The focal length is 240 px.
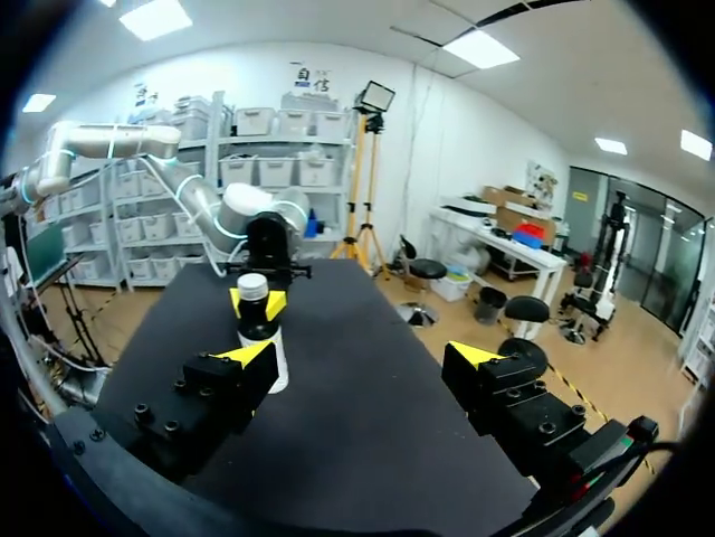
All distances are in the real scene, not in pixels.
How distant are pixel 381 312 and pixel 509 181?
359.8cm

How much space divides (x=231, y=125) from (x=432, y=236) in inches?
100.25

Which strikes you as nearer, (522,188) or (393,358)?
(393,358)

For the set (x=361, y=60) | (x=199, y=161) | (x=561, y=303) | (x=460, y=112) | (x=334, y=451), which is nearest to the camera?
(x=334, y=451)

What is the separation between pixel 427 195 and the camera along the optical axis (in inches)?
105.22

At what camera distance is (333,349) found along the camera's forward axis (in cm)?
45.1

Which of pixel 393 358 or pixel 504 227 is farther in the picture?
pixel 504 227

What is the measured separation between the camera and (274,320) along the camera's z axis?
0.303m

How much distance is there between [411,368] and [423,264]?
1.481m

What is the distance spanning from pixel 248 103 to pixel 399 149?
168.7cm

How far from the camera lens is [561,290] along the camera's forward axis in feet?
8.624

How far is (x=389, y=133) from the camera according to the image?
227.1cm

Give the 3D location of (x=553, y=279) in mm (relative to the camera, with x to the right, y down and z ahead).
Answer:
(1593, 128, 1484)

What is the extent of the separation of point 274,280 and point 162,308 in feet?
1.417

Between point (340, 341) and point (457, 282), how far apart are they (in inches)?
78.46

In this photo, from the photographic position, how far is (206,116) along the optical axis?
1.341 m

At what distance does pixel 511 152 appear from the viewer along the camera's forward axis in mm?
2833

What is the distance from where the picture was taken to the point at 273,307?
28.7 centimetres

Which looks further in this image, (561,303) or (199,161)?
(561,303)

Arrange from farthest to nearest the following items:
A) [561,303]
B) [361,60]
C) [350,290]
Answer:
1. [561,303]
2. [361,60]
3. [350,290]

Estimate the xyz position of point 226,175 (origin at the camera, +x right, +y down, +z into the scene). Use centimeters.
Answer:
(-106.8, -69.4, 152.8)

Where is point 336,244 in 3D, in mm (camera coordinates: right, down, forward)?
(-246, -185, 2239)

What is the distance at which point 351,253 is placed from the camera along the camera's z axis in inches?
81.10
